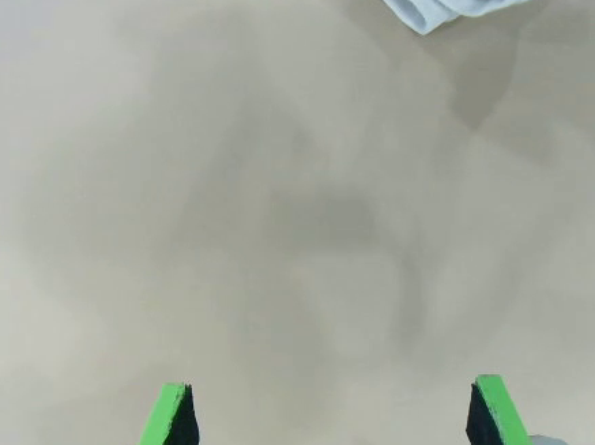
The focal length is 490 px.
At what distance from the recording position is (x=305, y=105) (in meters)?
0.275

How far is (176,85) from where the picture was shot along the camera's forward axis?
0.276m

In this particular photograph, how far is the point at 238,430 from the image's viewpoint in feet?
0.895

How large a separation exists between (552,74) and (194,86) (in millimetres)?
221

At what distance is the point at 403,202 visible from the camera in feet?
0.901

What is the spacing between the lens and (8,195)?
275mm

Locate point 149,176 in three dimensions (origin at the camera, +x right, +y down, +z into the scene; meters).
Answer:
(-0.086, -0.027, 0.275)

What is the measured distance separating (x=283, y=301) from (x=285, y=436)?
0.082 metres

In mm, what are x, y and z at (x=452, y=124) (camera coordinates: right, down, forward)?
(90, -58, 275)

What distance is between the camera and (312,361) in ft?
0.897

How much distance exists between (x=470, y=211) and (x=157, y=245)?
0.596 feet

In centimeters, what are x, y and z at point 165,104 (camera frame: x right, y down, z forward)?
(-7.7, -6.9, 27.6)

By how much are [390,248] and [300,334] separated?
0.231 ft

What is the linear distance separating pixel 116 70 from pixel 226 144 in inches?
3.35

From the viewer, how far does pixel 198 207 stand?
275mm

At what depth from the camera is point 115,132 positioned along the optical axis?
0.904ft

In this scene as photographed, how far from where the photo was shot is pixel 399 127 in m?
0.275

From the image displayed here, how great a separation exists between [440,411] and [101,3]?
33.0cm
